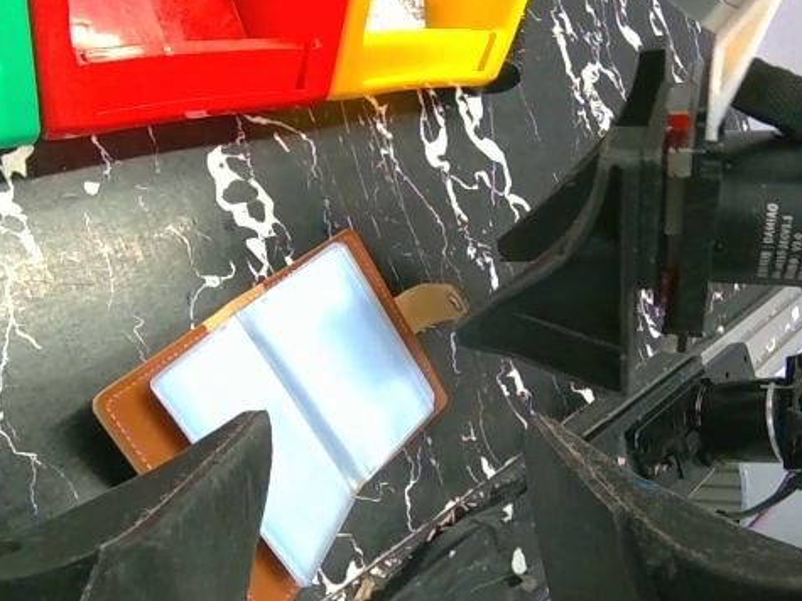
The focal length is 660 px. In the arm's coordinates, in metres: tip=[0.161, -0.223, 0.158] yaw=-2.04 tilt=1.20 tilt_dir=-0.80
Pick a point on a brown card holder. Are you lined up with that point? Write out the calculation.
Brown card holder: pixel (137, 421)
Where the gripper would land if it went straight down: (162, 451)
Error right in the image ≈ -0.019 m
Error up in the image ≈ 0.008 m
Image right, in the arm's axes = (cos(yaw), sin(yaw)) = (cos(-2.04), sin(-2.04)) = (-0.452, -0.892)
Image up, in the arm's axes = (-sin(yaw), cos(yaw)) = (0.892, -0.452)
Move = error right · image right + error up · image up = -0.019 · (-0.452, -0.892) + 0.008 · (0.892, -0.452) = (0.016, 0.013) m
New position = tip + move = (0.161, -0.223) + (0.016, 0.013) = (0.177, -0.210) m
Length of the move = √(0.016² + 0.013²) = 0.021 m
Lined up (within 0.02 m)? 0.021 ≥ 0.02, so no
